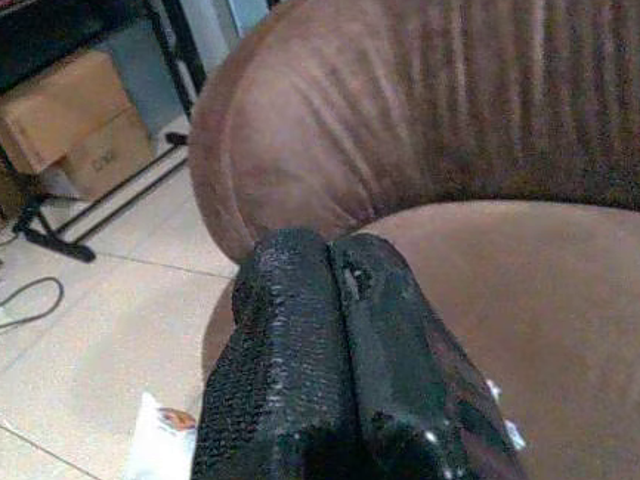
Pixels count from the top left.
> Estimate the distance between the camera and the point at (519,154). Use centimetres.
It's 78.8 centimeters away.
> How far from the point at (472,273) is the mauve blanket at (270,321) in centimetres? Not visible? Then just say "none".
none
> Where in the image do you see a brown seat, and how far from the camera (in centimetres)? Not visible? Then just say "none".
(574,334), 58.9 centimeters
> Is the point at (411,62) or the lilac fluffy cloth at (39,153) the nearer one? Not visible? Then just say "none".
none
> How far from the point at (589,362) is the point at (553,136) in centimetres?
Approximately 31.3 centimeters.
